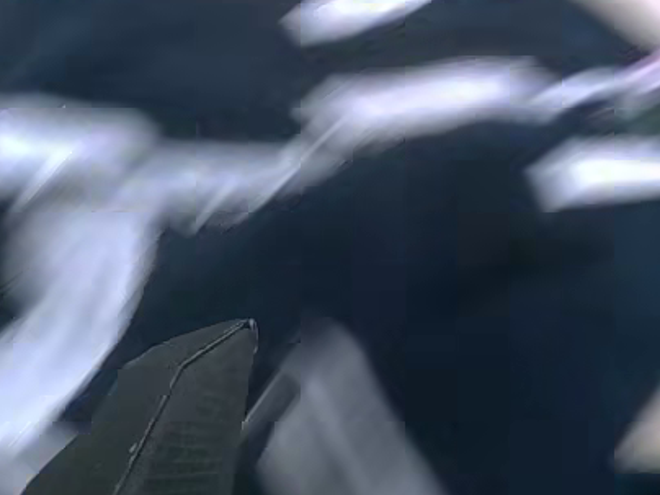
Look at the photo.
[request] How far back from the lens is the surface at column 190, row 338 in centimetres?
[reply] 9.0 cm or so.
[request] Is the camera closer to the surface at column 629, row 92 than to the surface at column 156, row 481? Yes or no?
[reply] no
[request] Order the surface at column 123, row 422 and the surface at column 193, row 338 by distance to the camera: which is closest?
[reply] The surface at column 123, row 422, by the look of it.
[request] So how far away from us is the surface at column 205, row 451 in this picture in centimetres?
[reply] The surface at column 205, row 451 sits about 7.9 cm away.
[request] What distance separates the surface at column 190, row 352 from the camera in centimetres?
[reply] Depth: 8.2 cm.
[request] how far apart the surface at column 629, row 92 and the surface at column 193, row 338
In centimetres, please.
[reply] I'd say 26.0 cm.
